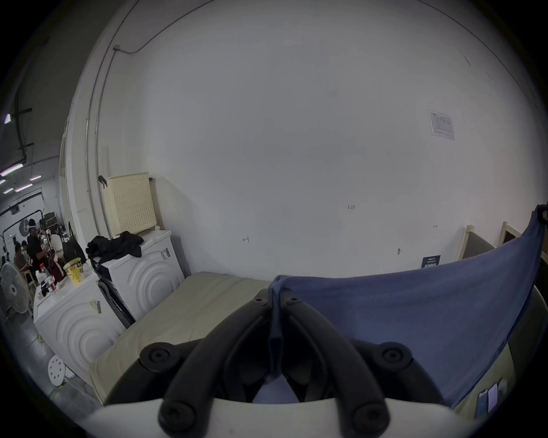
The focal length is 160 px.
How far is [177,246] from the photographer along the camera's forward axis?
50.03 inches

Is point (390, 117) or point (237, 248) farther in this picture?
point (237, 248)

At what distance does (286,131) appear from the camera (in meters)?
0.787

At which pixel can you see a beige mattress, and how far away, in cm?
(177, 314), 69.0 cm

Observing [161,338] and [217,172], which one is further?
[217,172]

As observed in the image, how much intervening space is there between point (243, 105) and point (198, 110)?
1.170 ft

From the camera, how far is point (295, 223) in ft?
3.031

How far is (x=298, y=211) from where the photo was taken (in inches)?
35.41

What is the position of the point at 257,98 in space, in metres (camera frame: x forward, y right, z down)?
(0.763, -0.099, -0.698)

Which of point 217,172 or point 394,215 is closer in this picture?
point 394,215

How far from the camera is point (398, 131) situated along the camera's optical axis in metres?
0.614

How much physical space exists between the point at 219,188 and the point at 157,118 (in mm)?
935

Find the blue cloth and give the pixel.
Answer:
(415, 320)

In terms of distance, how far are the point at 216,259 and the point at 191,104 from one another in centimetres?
117.3

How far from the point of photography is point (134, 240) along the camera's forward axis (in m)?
0.790

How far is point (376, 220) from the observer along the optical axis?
0.791 meters

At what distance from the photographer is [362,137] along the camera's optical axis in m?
0.689

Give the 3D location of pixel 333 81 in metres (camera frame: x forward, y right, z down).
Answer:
(0.626, 0.320, -0.745)

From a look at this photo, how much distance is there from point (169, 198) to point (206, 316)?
3.103 feet
